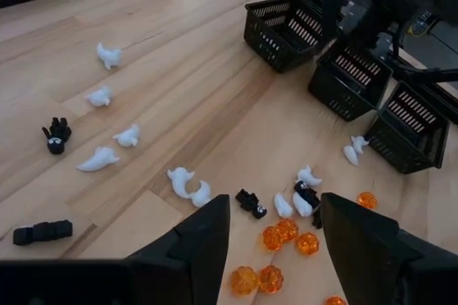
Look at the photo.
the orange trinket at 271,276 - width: 2.2 centimetres
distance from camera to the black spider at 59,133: 24.3 centimetres
